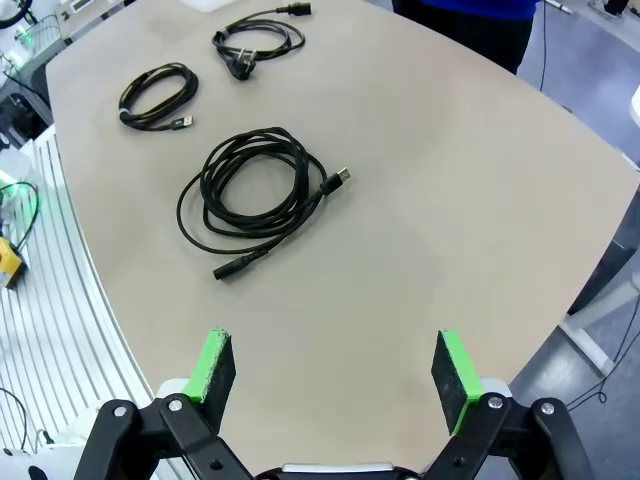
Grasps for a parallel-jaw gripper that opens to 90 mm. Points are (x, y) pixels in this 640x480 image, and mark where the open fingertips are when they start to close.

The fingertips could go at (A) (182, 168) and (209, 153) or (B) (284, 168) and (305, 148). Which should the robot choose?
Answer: B

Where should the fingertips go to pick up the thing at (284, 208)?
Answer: [[285, 187], [321, 169]]

